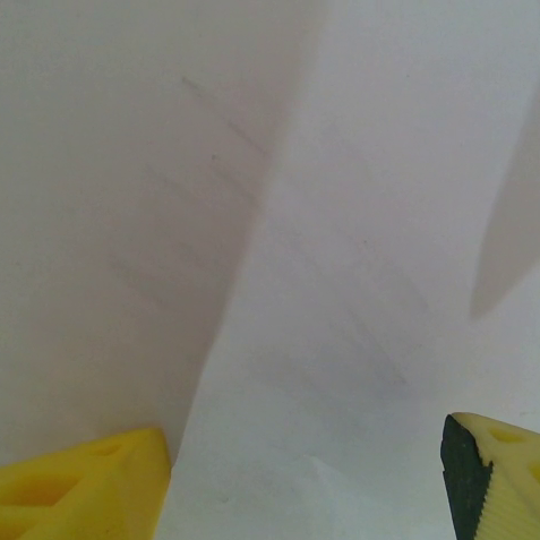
### In the direction the gripper is pointing, how far off is the covering sheet located at (370, 226) (cm)?
Roughly 1.9 cm

### Report the horizontal and vertical correction that brings the gripper in line with the covering sheet located at (370, 226). Use cm.
Right by 1.4 cm, up by 4.0 cm

